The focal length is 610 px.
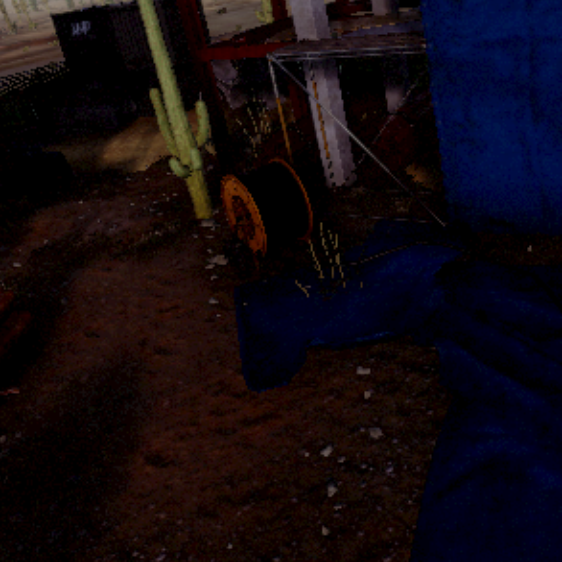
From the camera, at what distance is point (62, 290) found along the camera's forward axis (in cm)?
1453

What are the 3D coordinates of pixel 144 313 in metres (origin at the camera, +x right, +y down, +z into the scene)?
(-2.51, 0.51, 12.91)

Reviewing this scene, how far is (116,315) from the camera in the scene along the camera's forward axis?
13.1 m

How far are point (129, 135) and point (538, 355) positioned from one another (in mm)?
19617

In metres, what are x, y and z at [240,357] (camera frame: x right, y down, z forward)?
(-0.56, 1.17, 10.78)

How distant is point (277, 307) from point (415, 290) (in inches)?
104

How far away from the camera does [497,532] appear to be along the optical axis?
6.80 meters

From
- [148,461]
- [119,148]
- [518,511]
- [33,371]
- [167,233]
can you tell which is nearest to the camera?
[518,511]

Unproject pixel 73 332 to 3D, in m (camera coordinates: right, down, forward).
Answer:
(-3.76, 0.83, 12.93)

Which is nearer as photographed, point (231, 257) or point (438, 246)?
point (438, 246)

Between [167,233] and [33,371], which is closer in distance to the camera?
[33,371]

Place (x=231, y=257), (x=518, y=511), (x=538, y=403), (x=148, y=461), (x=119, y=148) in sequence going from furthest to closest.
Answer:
(x=119, y=148)
(x=231, y=257)
(x=148, y=461)
(x=538, y=403)
(x=518, y=511)

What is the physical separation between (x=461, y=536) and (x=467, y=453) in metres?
1.03

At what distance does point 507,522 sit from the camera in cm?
685

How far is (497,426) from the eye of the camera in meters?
7.78

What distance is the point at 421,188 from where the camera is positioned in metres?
15.2

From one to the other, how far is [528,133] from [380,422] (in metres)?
6.00

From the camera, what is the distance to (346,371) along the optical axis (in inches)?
385

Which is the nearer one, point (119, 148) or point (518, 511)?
point (518, 511)

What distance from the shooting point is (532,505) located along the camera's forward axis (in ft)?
22.7

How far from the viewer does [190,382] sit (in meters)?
10.6

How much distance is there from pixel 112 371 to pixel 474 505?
260 inches

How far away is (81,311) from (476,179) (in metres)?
8.38
